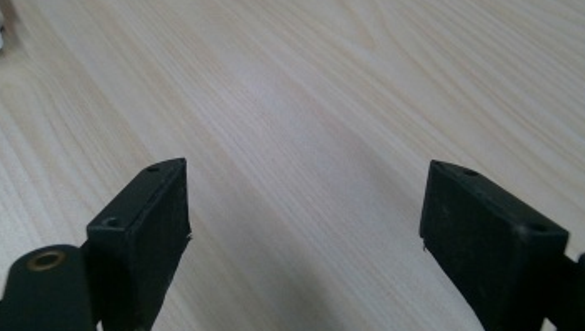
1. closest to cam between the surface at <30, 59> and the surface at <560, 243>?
The surface at <560, 243>.
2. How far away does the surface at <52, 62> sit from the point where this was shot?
17.3 cm.
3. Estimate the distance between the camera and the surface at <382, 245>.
16.2 cm.
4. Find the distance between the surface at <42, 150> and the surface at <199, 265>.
8.9 cm.
